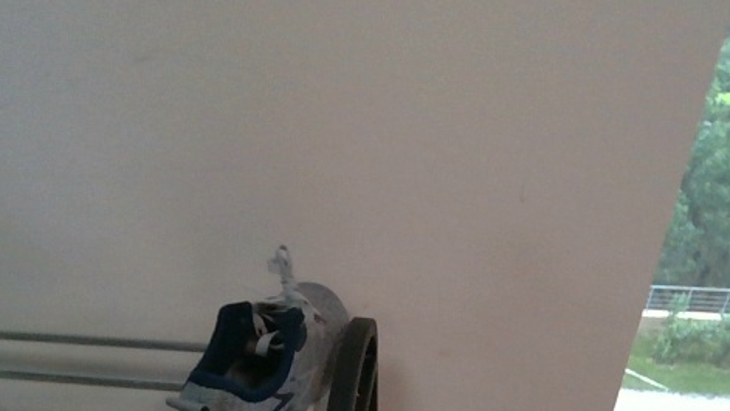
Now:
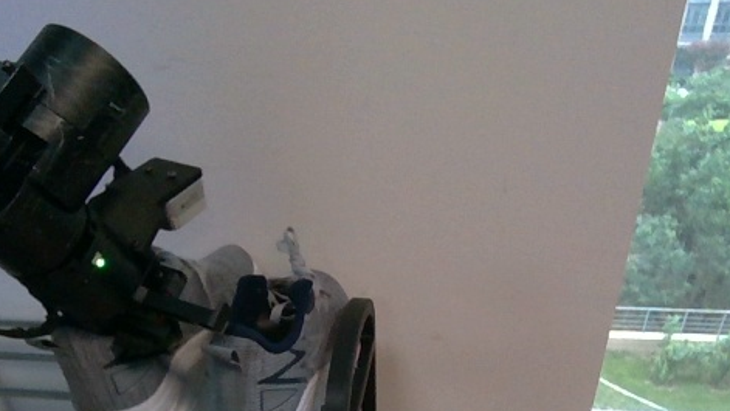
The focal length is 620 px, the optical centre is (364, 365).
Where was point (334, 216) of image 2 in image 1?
[328, 226]
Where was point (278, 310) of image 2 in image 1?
[266, 341]
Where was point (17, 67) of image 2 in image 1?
moved
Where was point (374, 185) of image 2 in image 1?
[372, 193]
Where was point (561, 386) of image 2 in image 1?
[572, 406]
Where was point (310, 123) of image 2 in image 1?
[302, 126]
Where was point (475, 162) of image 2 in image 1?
[483, 169]
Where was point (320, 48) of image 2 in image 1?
[312, 44]
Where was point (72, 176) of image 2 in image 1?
moved
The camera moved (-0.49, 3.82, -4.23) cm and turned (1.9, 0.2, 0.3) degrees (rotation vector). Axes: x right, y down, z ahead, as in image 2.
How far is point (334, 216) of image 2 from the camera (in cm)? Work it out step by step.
Match in image 1: (328, 226)
Lens distortion: small
Without the rotation = (328, 226) rotated by (-1.9, -0.2, -0.3) degrees = (325, 248)
Shift in y = 248 - 216 = 32 px
Pixels from centre = 248 - 365 = -117 px
Depth = (focal length * move down - pixels from centre * move ahead) / shift = (620 * 3.82 - (-117) * (-4.23)) / 32 = (2368.4 - 494.91) / 32 = 1873.49 / 32 = 58.5 cm
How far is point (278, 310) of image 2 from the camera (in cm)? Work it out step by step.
Match in image 1: (266, 341)
Lens distortion: small
Without the rotation = (266, 341) rotated by (-1.9, -0.2, -0.3) degrees = (264, 362)
Shift in y = 362 - 310 = 52 px
Pixels from centre = 362 - 365 = -3 px
Depth = (focal length * move down - pixels from centre * move ahead) / shift = (620 * 3.82 - (-3) * (-4.23)) / 52 = (2368.4 - 12.69) / 52 = 2355.71 / 52 = 45.3 cm
